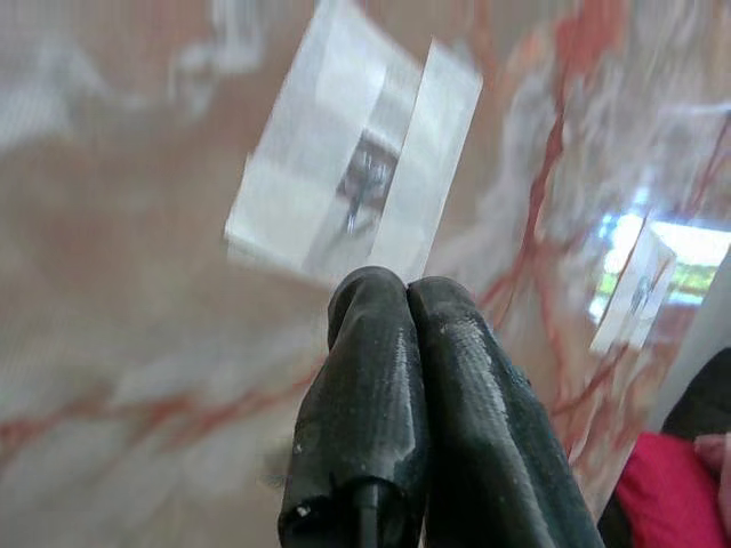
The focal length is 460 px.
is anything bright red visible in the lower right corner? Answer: Yes, something red there
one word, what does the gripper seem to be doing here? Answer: Reaching
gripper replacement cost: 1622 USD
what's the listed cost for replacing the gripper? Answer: The gripper replacement cost is 1622 USD.
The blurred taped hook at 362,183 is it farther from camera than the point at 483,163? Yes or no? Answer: No
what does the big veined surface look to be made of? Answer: Polished marble or similar stone
